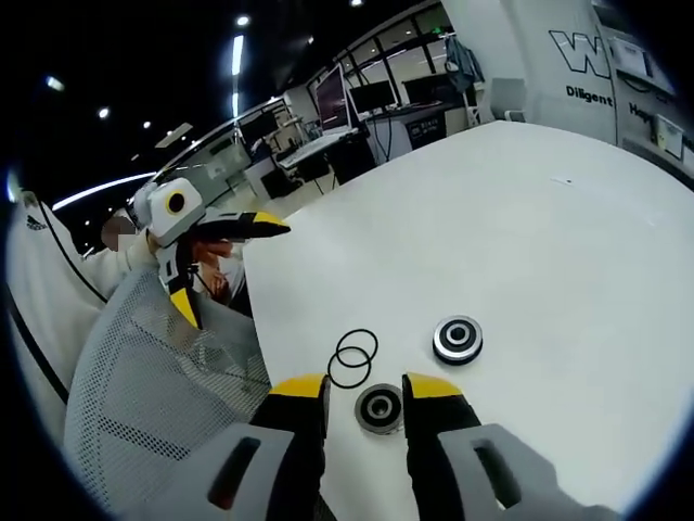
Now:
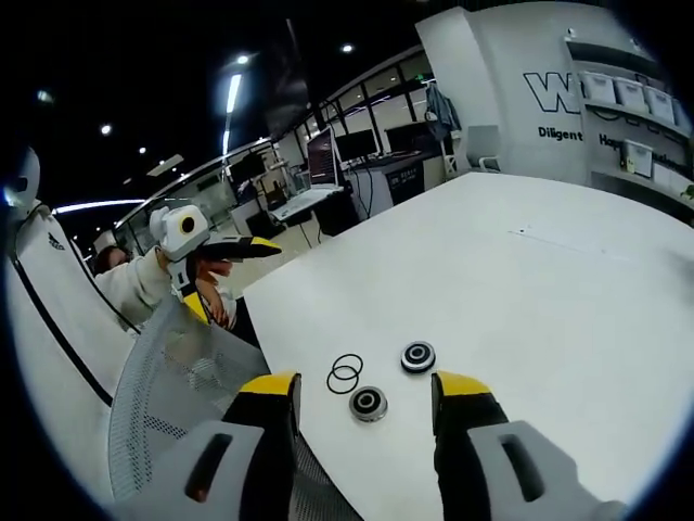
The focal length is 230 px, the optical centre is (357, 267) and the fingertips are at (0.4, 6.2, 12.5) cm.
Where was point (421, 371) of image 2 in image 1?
[461, 363]
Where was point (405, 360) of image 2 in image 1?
[439, 345]
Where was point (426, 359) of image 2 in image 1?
[471, 345]
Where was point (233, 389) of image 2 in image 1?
[227, 371]
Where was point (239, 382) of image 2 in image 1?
[233, 363]
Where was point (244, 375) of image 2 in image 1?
[237, 353]
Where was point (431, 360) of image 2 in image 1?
[476, 347]
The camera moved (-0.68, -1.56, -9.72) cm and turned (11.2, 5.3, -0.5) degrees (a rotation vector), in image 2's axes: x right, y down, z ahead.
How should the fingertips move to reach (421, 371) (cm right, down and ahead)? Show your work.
Match in image 1: (461, 363)
Lens distortion: large, but it mostly cancels out here
With the camera's turn undone = (461, 363) rotated by (-11.2, -5.3, 0.5) degrees = (445, 417)
Parallax in y = 417 - 371 = 46 px
Pixels from centre = 417 - 267 = 150 px
Depth = (focal length * move down - pixels from centre * move ahead) / parallax = (230 * (-1.56) - 150 * (-9.72)) / 46 = (-358.8 - (-1458)) / 46 = 1099.2 / 46 = 23.9 cm
Right of the camera: about 7.4 cm
Down from the camera: about 12.1 cm
Offset = (right, down, depth) - fingertips = (7.4, 12.1, 23.9) - (0.4, 6.2, 12.5) = (7.0, 5.9, 11.4) cm
Would the fingertips close on that exact spot? no
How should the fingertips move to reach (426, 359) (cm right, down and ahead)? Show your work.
Match in image 1: (471, 345)
Lens distortion: large, but it mostly cancels out here
With the camera's turn undone = (471, 345) rotated by (-11.2, -5.3, 0.5) degrees = (453, 396)
Parallax in y = 396 - 359 = 37 px
Pixels from centre = 396 - 267 = 129 px
Depth = (focal length * move down - pixels from centre * move ahead) / parallax = (230 * (-1.56) - 129 * (-9.72)) / 37 = (-358.8 - (-1253.88)) / 37 = 895.08 / 37 = 24.2 cm
Right of the camera: about 7.9 cm
Down from the camera: about 10.6 cm
Offset = (right, down, depth) - fingertips = (7.9, 10.6, 24.2) - (0.4, 6.2, 12.5) = (7.5, 4.4, 11.7) cm
Would the fingertips close on that exact spot? no
